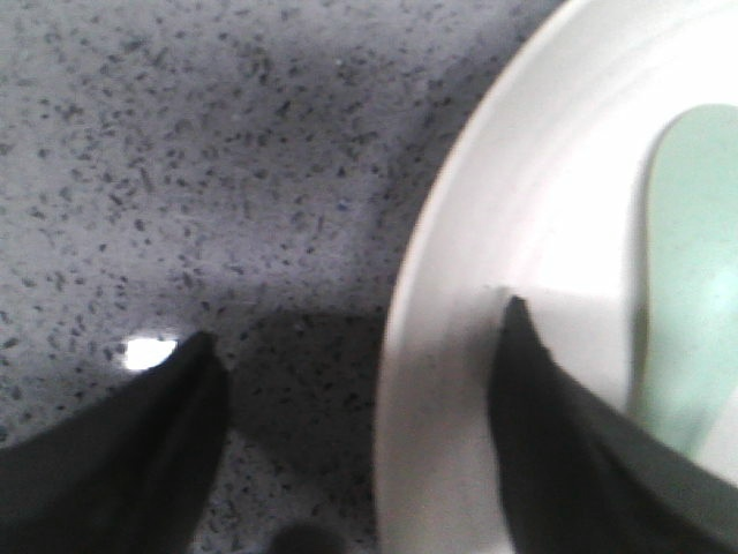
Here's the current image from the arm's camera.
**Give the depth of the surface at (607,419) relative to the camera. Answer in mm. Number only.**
84

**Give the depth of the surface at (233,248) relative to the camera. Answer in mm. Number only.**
129

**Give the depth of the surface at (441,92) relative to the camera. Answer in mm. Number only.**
133

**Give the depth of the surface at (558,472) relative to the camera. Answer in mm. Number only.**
88

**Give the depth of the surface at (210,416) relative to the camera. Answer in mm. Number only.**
108

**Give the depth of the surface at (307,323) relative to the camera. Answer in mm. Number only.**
130

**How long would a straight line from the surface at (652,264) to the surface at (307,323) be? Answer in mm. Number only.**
82

